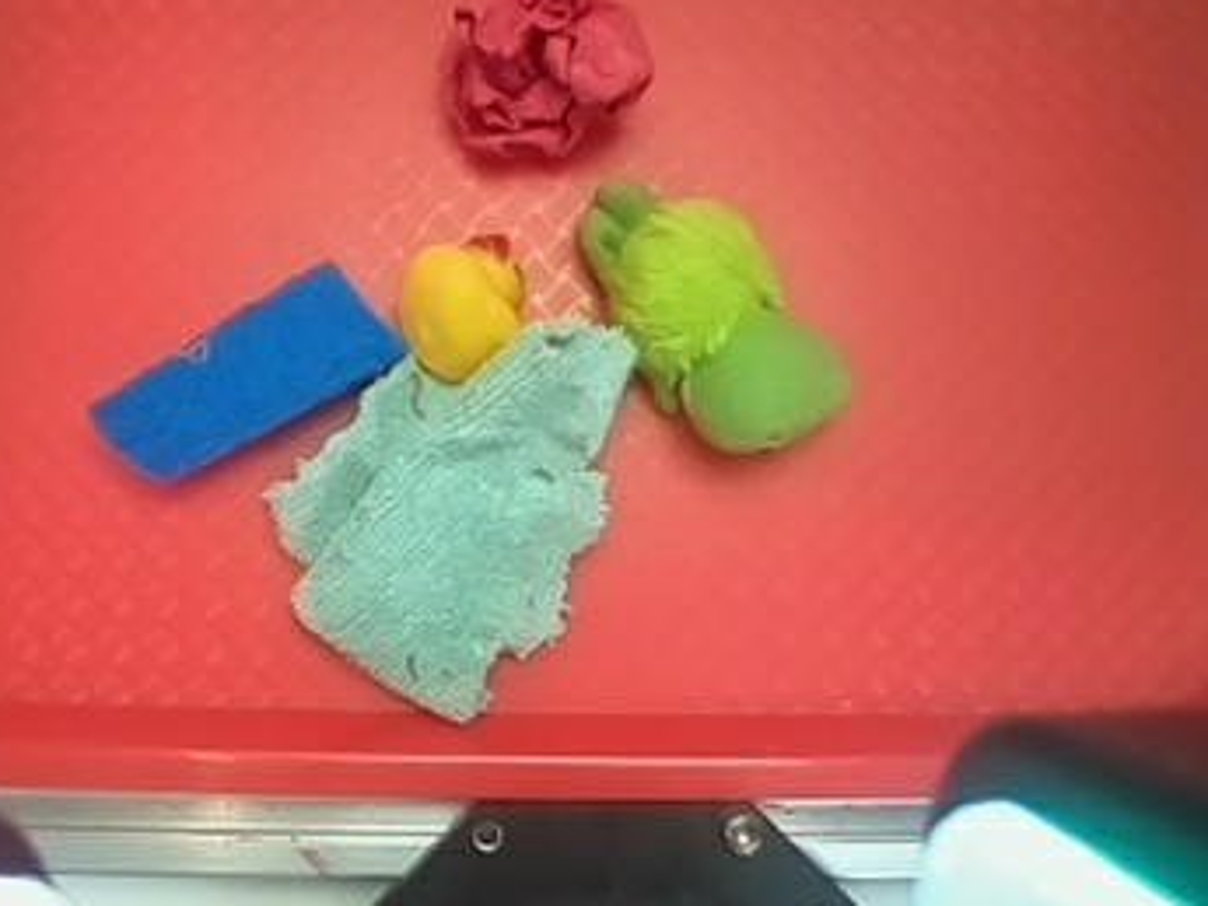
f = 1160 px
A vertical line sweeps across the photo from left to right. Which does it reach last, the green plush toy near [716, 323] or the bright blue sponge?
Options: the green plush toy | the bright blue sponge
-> the green plush toy
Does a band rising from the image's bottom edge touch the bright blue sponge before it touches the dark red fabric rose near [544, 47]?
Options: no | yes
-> yes
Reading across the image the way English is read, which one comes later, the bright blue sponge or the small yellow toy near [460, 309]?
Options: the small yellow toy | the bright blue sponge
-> the small yellow toy
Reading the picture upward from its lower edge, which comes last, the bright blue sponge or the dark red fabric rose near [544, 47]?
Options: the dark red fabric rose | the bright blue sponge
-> the dark red fabric rose
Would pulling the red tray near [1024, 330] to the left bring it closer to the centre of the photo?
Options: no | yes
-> yes
